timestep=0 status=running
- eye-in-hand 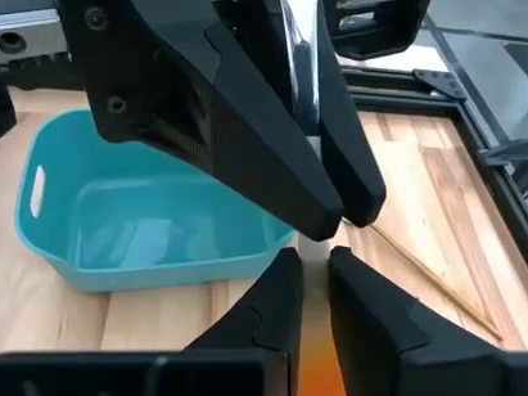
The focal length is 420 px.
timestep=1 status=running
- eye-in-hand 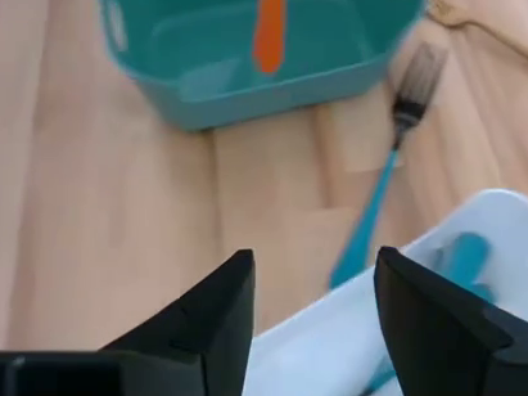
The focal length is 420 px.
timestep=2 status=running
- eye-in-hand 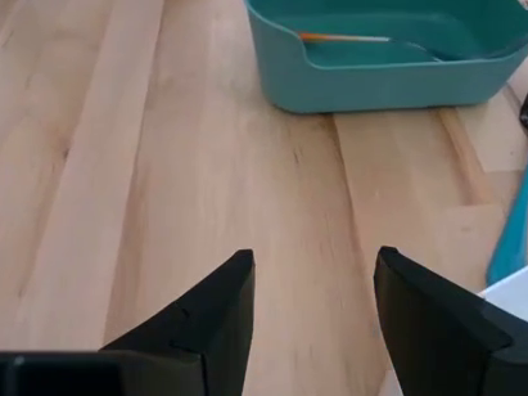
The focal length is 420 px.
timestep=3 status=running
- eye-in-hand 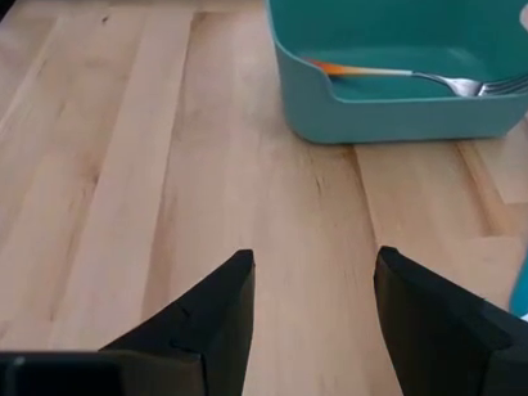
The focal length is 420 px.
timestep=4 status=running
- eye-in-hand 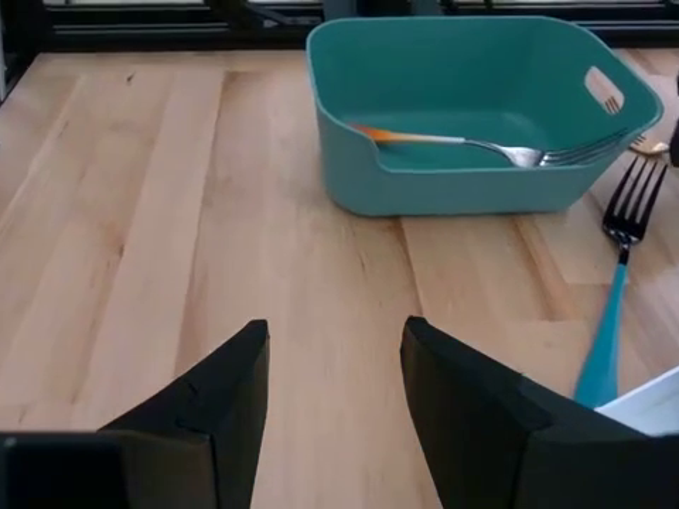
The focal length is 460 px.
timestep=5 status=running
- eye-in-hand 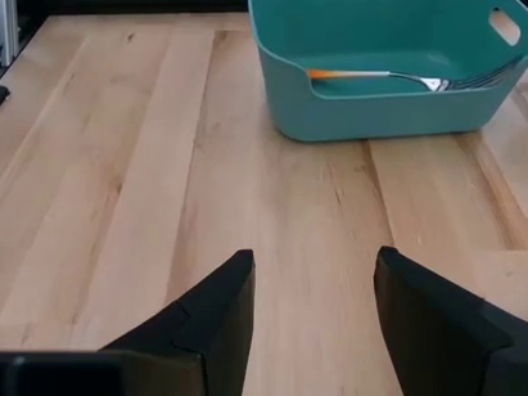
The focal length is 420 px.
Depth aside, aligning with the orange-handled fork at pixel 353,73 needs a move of 2.2 inches to the right and 0.9 inches up.
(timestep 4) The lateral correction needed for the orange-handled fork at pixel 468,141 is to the right.
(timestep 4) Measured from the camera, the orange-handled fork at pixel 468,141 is 13.8 inches away.
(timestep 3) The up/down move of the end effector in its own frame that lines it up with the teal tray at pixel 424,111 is 0.4 inches up.
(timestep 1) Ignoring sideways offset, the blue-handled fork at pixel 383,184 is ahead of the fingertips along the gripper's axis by 7.1 inches.
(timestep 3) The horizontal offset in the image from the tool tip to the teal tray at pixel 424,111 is 3.3 inches to the right.
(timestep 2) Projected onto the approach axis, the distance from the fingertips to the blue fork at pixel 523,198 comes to 5.7 inches.
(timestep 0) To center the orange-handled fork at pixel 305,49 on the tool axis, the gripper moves 0.2 inches to the left and 2.1 inches up.
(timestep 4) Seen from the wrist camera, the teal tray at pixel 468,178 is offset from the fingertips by 3.6 inches to the right.
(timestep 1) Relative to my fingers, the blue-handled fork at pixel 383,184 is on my right.
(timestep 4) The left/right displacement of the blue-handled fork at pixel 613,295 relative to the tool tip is 6.9 inches to the right.
